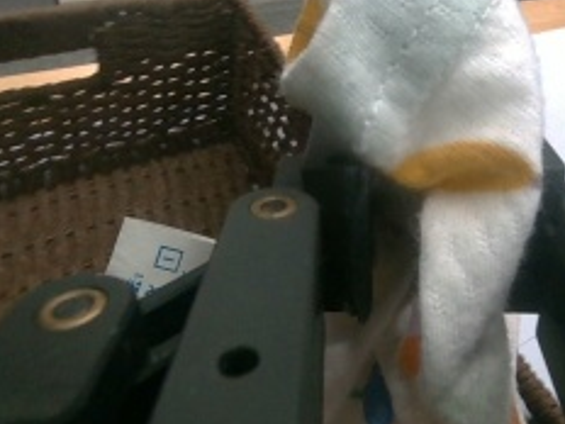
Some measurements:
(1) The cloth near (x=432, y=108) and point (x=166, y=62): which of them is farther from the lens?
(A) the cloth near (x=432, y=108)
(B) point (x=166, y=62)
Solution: (B)
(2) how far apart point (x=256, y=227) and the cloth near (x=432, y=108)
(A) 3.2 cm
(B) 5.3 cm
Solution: (A)
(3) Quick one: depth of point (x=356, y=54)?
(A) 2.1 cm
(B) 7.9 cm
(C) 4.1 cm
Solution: (B)
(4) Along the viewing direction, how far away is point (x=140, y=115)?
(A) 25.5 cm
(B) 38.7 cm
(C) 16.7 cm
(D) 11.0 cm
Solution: (B)
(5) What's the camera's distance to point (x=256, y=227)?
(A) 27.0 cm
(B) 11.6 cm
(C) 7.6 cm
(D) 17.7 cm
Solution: (C)
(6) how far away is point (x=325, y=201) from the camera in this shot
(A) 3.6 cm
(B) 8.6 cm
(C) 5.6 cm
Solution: (B)
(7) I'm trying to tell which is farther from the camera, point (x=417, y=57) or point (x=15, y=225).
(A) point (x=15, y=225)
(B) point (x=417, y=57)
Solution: (A)
